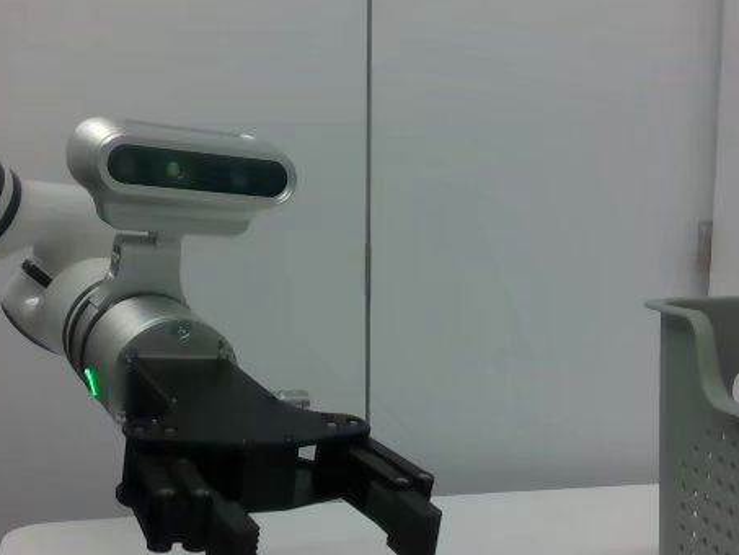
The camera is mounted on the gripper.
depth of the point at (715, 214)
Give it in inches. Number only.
34.7
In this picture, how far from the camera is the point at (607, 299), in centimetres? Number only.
89.9
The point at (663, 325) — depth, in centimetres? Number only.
49.8
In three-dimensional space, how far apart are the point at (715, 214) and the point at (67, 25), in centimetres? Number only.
58.0
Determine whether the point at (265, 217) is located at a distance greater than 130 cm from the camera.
no
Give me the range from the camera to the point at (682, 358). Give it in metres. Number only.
0.477
